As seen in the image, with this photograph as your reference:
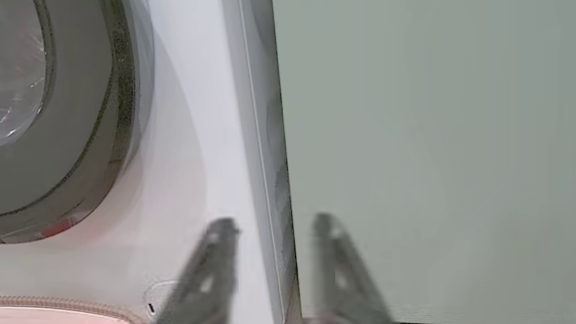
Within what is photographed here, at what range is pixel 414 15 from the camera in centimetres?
39.2

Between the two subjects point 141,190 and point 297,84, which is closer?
point 297,84

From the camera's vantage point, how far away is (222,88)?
0.44 m

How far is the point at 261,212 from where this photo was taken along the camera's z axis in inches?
20.83

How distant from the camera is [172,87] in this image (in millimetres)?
447

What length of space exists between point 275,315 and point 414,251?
20.5 cm

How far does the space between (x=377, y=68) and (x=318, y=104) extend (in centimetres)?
6.0

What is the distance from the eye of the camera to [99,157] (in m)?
0.44

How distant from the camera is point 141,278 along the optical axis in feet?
1.98

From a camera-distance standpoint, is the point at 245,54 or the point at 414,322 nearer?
the point at 245,54

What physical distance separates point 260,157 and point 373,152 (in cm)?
11.2

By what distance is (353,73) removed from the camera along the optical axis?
42.6 cm

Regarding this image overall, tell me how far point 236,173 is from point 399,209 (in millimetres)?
169

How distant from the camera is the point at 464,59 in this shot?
0.41 m

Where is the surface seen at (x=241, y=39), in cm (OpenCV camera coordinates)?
(-4.1, -10.5, 42.2)

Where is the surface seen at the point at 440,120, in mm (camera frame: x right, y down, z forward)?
(135, -36, 442)

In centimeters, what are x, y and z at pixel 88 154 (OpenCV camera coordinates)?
(-18.6, -0.6, 44.8)

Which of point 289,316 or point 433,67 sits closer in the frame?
point 433,67

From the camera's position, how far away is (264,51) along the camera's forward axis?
44.1 cm

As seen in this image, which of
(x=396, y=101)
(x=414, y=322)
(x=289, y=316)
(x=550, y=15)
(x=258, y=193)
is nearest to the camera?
(x=550, y=15)

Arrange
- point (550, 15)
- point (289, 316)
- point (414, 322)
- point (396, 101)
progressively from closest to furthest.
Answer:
point (550, 15)
point (396, 101)
point (414, 322)
point (289, 316)

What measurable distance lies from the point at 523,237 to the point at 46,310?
0.54m

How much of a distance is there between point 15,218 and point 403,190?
15.93 inches
